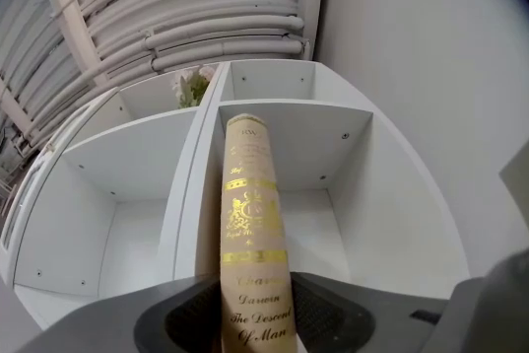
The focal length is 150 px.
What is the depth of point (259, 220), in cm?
9.7
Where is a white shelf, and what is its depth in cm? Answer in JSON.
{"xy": [353, 201], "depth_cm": 30.0}
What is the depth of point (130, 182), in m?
0.336
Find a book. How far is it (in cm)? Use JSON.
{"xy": [251, 231], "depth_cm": 9.4}
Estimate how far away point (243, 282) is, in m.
0.080
